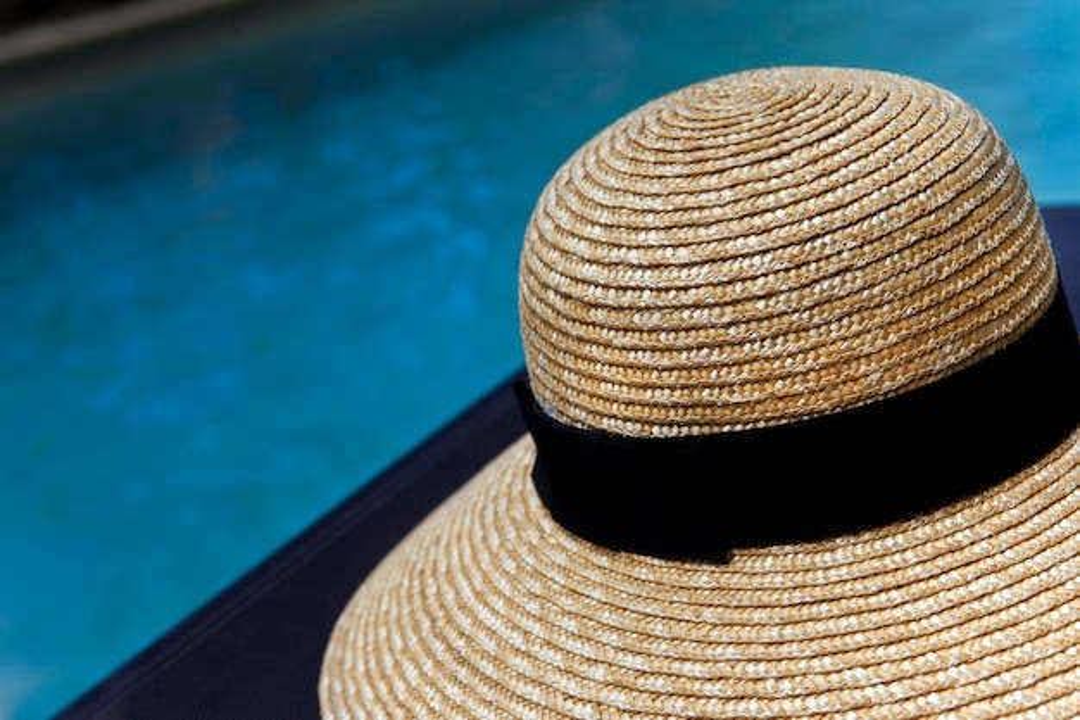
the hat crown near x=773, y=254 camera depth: 535 mm
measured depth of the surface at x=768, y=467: 547 mm
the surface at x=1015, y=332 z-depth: 550 mm
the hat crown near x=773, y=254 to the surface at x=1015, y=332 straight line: 89 mm
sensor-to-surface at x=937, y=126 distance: 560 mm
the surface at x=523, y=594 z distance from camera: 608 mm
